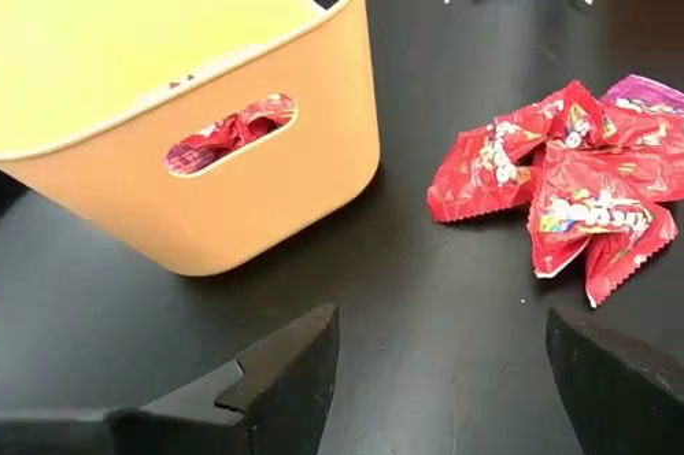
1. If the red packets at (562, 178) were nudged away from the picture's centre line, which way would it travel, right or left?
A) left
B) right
B
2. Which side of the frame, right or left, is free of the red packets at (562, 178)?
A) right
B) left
B
